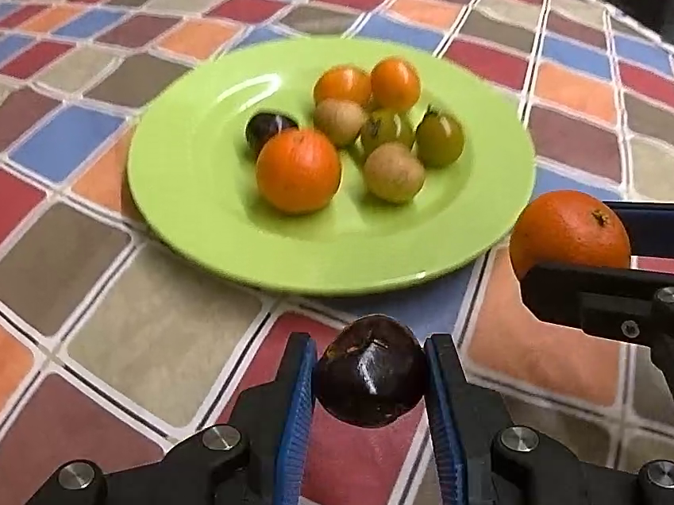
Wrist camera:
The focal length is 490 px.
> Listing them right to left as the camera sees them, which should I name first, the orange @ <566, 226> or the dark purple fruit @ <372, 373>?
The orange
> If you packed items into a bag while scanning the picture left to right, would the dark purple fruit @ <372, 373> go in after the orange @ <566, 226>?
No
